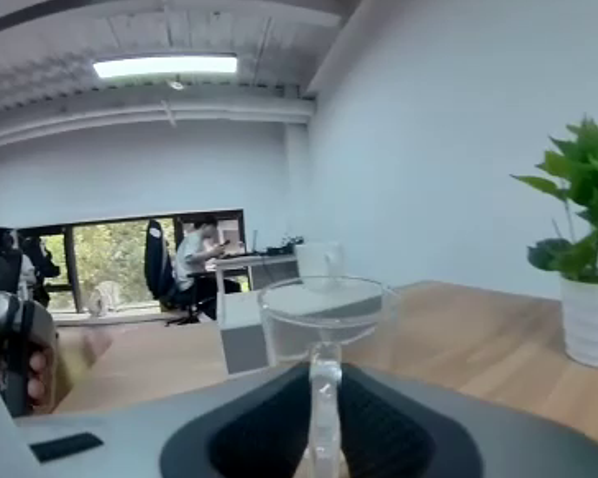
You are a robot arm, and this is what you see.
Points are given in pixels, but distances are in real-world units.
* **range the spot at x=148, y=84 to the spot at x=518, y=96:** 13 feet
* **how much farther the spot at x=395, y=268 is than the spot at x=423, y=321:** 4 feet
* **farther object (the spot at x=518, y=96 | the spot at x=199, y=301):** the spot at x=199, y=301
* **the spot at x=148, y=84 depth (from camera):** 9 feet
* **distance camera to the spot at x=381, y=51:** 5 feet
* **straight-line distance the spot at x=423, y=321 to the spot at x=199, y=301:** 8 feet
